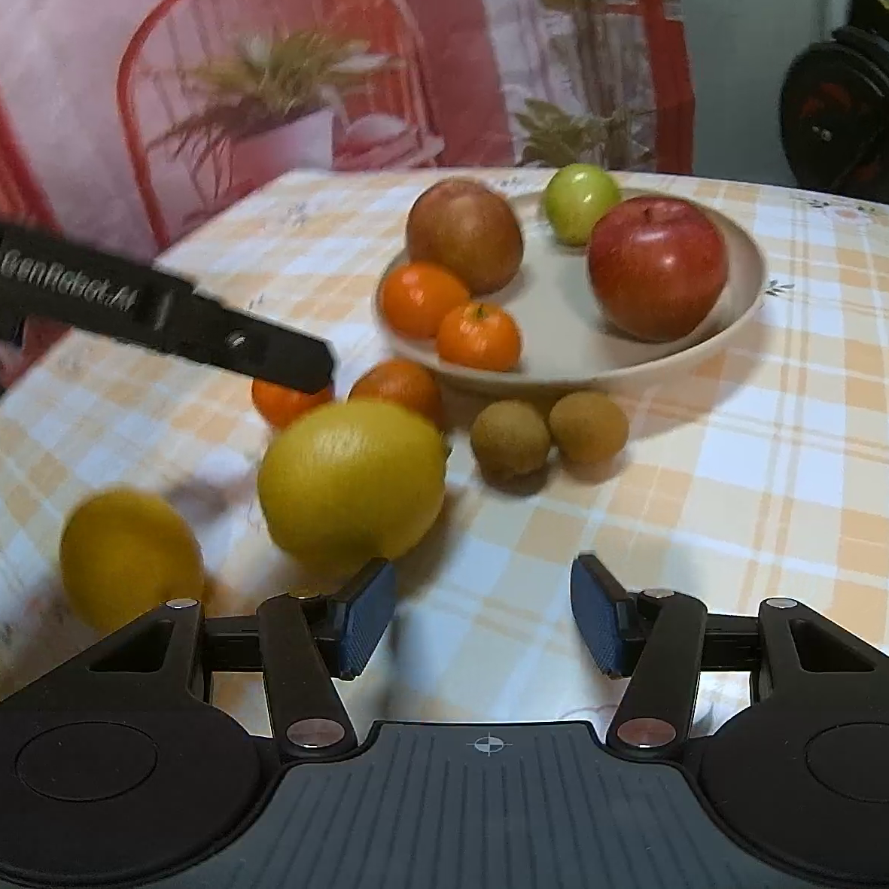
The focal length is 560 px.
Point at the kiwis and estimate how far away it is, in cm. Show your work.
Position in the image: (509, 438)
Endpoints: (495, 402), (525, 477)
Span in pixels = √((525 - 495)² + (477 - 402)²) = 81 px
Real span ≈ 2.9 cm
Depth = focal length · real span / span in pixels = 560 · 2.9 / 81 = 20.0 cm
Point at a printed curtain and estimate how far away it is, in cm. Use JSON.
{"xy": [283, 62], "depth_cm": 56.5}
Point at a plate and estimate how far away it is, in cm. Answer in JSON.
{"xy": [569, 340], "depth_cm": 25.3}
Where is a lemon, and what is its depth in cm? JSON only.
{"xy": [351, 483], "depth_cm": 14.1}
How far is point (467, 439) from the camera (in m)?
0.23
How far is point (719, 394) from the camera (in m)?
0.22
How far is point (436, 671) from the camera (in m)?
0.16
